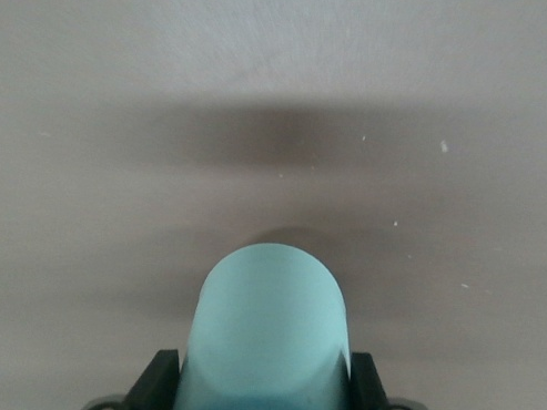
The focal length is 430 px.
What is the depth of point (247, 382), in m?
0.12
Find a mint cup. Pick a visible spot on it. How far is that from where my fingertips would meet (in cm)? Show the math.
Where the fingertips would meet: pixel (267, 372), depth: about 16.4 cm
Mint cup: pixel (262, 409), depth: about 11.4 cm
Ahead = object depth - fingertip depth = 11.4 - 16.4 = -5.0 cm
Right of the fingertips: about 0.2 cm
Down from the fingertips: about -0.8 cm
Total distance = sqrt(ahead^2 + right^2 + down^2) = sqrt((-5.0)^2 + 0.2^2 + (-0.8)^2) = 5.1 cm
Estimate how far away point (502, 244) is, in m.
0.23
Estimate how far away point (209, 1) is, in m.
0.19
